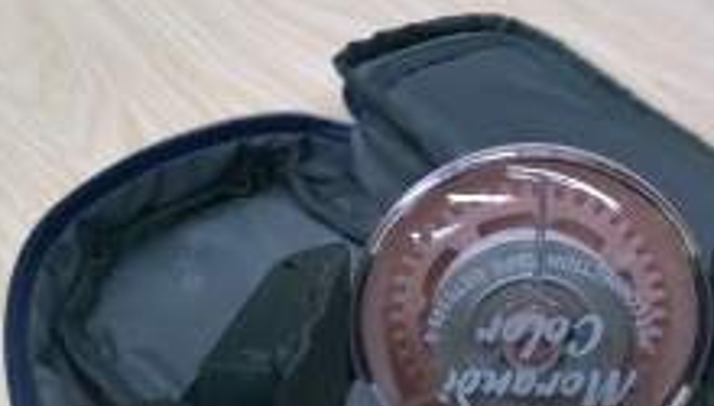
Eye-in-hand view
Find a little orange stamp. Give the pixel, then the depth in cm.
not visible

distance camera the correction tape dispenser at <530, 362>
Report lengths in cm.
8.1

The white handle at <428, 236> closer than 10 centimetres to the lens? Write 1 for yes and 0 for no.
not in view

